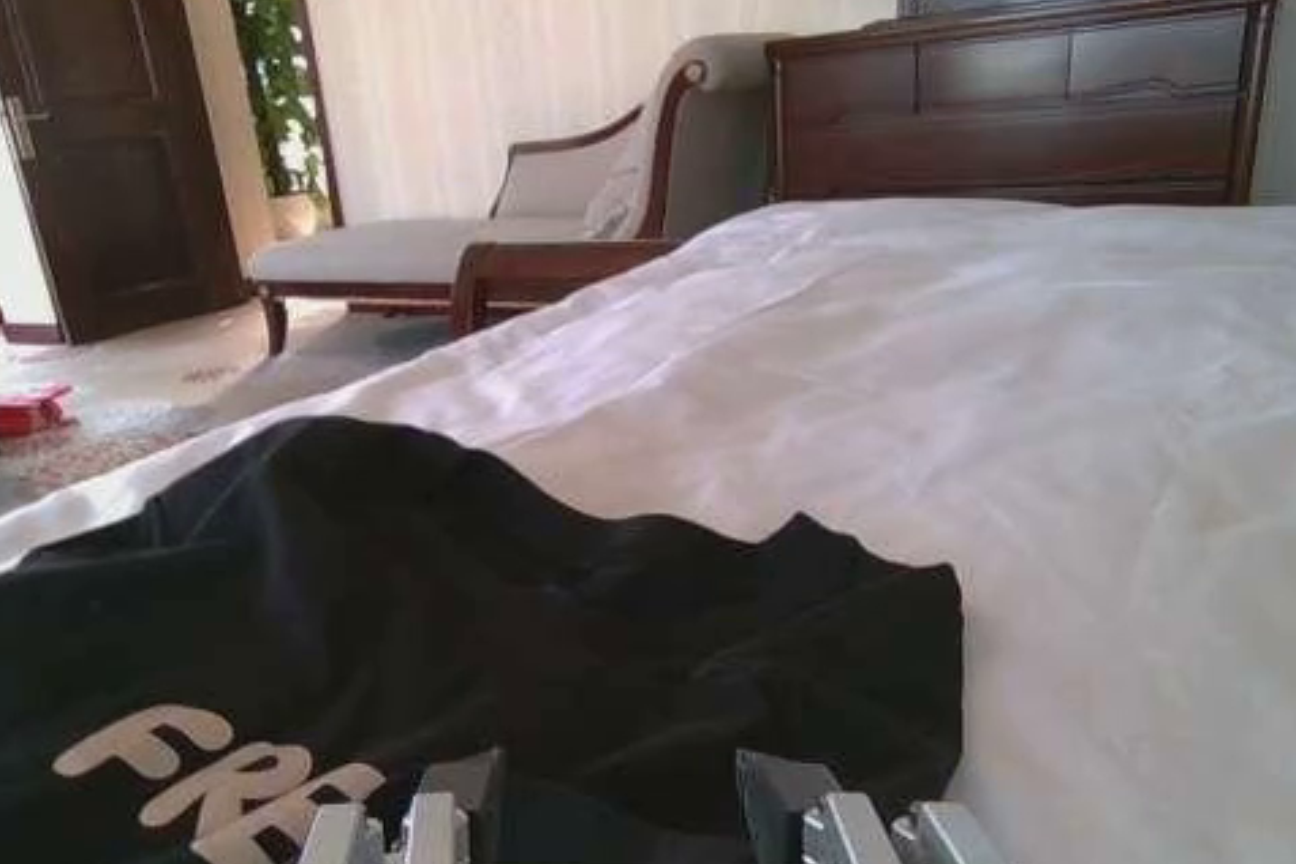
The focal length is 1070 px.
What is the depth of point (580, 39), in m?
3.621
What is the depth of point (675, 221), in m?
2.950
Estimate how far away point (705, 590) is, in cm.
41.9
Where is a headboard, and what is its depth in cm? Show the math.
Location: (1123, 99)
Edges: (775, 92), (1262, 92)
Size in the image = 1262 − 775 = 487 px
Real size ≈ 112.7 cm
Depth = focal length × real size / size in the image = 1070 × 112.7 / 487 = 247.6 cm
